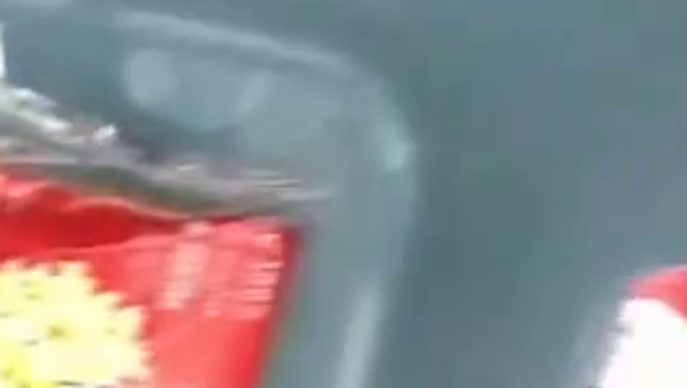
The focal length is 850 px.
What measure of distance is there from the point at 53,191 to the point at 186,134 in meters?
0.038

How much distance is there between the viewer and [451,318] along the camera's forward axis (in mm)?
216

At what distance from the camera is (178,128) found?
8.37 inches

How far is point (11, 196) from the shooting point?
18.9 cm

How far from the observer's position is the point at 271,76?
21.7cm

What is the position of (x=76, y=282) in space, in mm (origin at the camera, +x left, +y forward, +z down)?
(64, 193, 21)

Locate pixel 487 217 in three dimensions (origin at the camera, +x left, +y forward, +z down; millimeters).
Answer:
(-33, 210, 6)

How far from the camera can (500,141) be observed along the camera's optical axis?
20.2 centimetres

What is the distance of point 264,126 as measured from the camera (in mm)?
219

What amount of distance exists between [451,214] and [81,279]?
9.3 cm

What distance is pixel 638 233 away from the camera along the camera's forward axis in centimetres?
17.9

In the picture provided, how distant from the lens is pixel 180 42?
0.685 feet

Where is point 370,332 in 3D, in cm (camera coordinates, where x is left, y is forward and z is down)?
(-0.7, 23.5, 3.8)

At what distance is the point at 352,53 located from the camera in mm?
213
